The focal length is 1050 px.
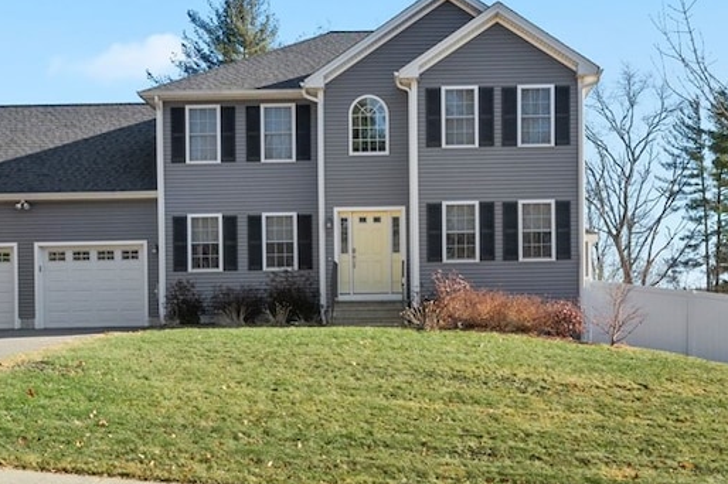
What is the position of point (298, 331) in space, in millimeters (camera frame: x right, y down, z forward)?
(-1213, 1665, 19433)

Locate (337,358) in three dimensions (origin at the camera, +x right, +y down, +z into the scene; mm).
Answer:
(-408, 1835, 16458)

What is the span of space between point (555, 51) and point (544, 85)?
0.85 m

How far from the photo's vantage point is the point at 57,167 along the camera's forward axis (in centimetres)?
2742

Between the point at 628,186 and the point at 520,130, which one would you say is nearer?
the point at 520,130

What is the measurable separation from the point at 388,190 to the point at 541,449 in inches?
548

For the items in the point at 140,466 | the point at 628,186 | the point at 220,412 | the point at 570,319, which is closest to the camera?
the point at 140,466

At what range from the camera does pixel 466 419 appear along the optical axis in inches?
523

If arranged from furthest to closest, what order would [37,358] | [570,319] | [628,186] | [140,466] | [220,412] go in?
[628,186] → [570,319] → [37,358] → [220,412] → [140,466]

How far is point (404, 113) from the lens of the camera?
2577 centimetres

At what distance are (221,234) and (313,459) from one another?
15.2m

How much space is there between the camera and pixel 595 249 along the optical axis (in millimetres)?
45591

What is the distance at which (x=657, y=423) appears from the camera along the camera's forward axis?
13645mm

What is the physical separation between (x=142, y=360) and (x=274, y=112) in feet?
37.9

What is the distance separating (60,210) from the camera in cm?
2651

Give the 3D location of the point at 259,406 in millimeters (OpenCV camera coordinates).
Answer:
(-1328, 2111, 13423)

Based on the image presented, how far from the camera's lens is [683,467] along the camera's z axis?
39.0 feet

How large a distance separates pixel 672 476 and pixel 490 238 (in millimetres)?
13718

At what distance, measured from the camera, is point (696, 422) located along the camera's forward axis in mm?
13836

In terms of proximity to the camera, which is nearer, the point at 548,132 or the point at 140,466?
the point at 140,466

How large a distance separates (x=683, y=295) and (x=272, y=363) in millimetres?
11633

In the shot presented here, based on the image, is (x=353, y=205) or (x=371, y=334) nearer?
(x=371, y=334)

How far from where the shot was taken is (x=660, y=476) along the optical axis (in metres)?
11.5
